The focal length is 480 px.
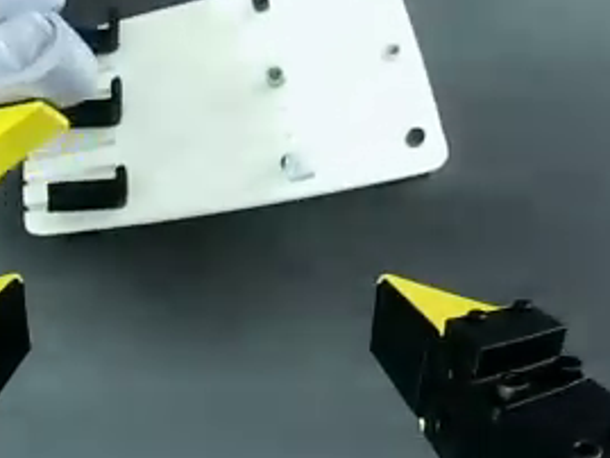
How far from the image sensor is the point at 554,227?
0.950ft

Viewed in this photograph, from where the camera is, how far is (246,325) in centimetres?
30.0

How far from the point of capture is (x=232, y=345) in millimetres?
299

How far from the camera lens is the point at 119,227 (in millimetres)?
312

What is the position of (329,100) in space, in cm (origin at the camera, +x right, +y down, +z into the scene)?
(1.7, -8.2, 30.4)

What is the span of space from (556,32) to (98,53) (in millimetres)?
346

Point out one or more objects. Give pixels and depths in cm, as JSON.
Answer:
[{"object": "case", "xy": [5, 32], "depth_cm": 11.3}, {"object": "board", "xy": [243, 100], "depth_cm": 30.8}]

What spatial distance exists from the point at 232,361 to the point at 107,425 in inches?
4.08

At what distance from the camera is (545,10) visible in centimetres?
30.4

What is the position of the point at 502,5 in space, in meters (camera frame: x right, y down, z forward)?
(0.153, -0.153, 0.307)

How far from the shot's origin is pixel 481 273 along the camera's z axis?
11.45 inches

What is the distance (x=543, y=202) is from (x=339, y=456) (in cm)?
20.5

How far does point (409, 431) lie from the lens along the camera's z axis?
0.285 metres

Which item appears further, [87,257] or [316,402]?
[87,257]

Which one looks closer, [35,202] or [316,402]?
[316,402]

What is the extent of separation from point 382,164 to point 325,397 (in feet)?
0.492

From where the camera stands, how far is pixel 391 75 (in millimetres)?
302
